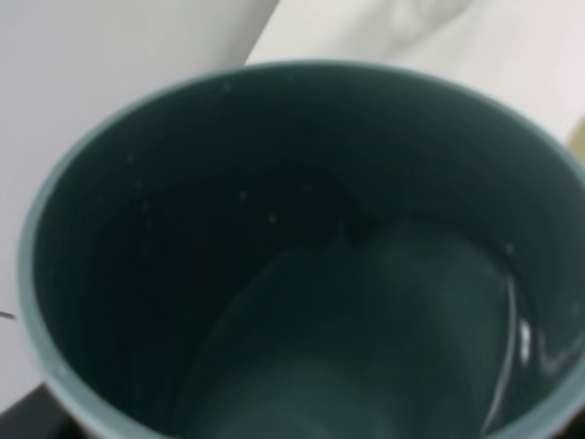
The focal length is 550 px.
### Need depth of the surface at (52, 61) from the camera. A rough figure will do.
Approximately 40 cm

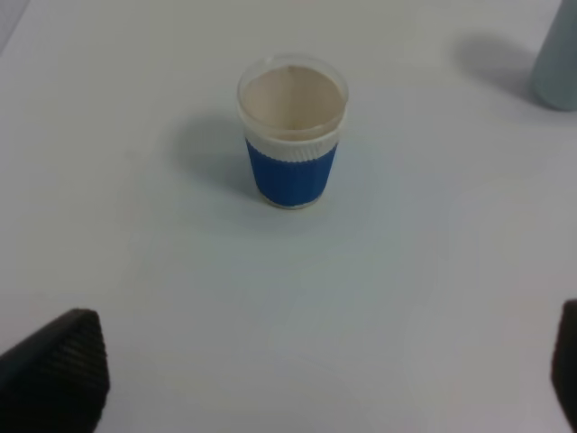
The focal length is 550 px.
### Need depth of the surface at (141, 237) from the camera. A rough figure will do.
Approximately 41 cm

